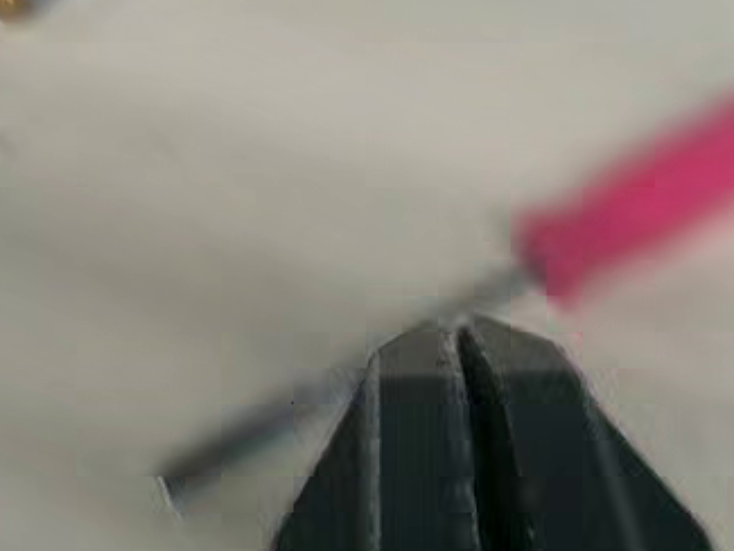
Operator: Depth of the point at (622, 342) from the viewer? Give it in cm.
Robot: Around 18.6 cm.
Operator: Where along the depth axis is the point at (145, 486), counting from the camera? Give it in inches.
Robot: Roughly 6.6 in.
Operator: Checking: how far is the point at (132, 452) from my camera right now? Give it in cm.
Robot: 17.2 cm from the camera.
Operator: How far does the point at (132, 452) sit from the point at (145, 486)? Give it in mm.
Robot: Around 8 mm.
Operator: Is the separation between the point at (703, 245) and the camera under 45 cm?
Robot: yep
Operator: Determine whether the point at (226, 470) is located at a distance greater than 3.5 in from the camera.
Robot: yep
